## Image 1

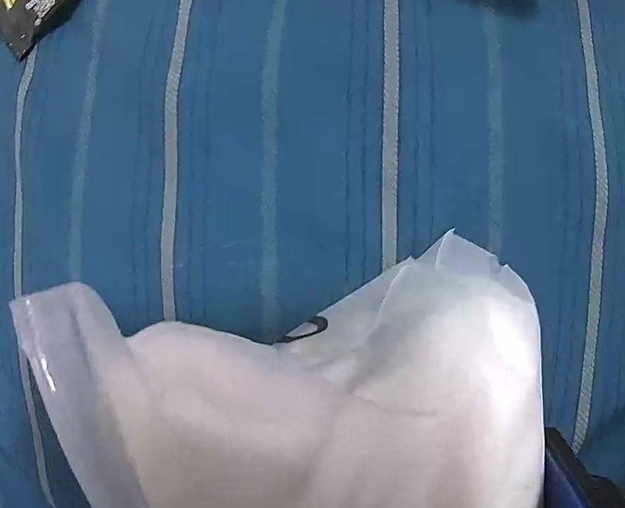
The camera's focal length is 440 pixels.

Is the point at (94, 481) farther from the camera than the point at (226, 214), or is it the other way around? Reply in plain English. It would be the point at (226, 214).
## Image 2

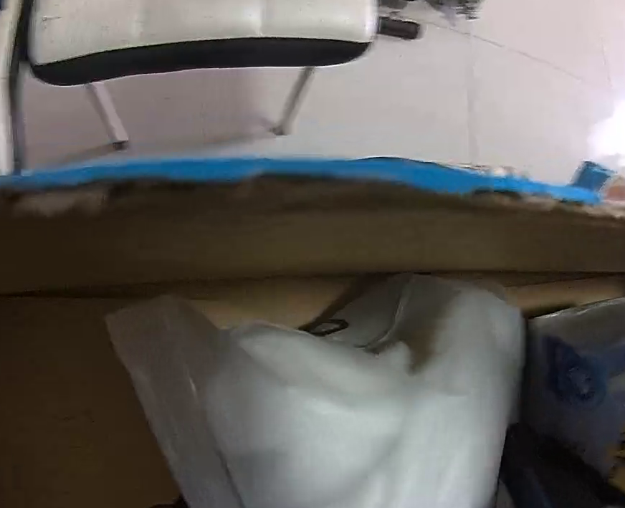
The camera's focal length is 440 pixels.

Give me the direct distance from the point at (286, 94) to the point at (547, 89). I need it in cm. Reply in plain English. Looks like 74.2 cm.
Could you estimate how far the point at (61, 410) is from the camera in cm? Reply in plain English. 12.1 cm.
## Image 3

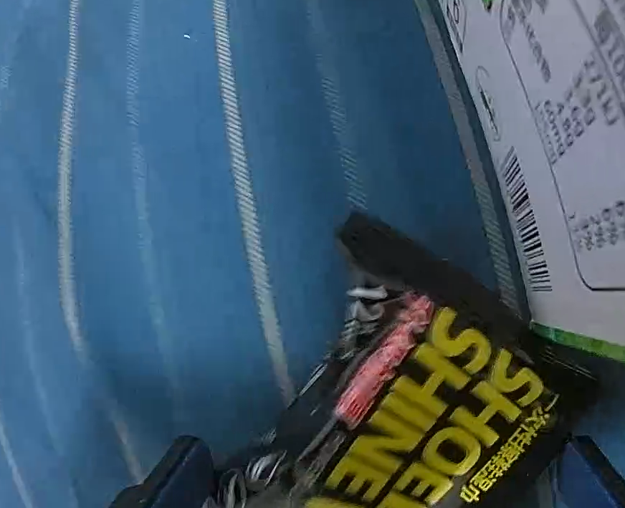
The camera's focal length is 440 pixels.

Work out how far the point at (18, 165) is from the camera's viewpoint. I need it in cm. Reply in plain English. Close to 14.5 cm.
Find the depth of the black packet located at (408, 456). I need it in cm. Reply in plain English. Roughly 9.1 cm.
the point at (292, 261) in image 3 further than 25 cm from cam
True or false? False
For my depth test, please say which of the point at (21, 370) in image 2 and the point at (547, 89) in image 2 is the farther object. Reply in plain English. The farther one is the point at (547, 89) in image 2.
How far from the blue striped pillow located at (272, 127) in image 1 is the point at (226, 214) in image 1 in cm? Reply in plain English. Straight line: 2.9 cm.
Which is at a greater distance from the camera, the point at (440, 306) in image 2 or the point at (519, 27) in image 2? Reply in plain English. The point at (519, 27) in image 2 is deeper.
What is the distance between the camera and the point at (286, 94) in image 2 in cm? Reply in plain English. Estimated at 85.5 cm.
